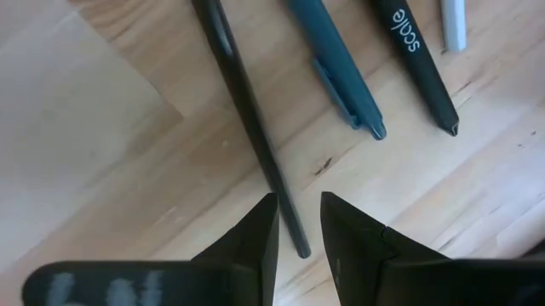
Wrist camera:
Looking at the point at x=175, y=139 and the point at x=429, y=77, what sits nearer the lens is the point at x=175, y=139.
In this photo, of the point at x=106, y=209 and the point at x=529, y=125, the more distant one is the point at x=529, y=125.
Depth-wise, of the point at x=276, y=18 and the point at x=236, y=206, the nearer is the point at x=276, y=18.
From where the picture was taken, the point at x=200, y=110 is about 9.3cm away.
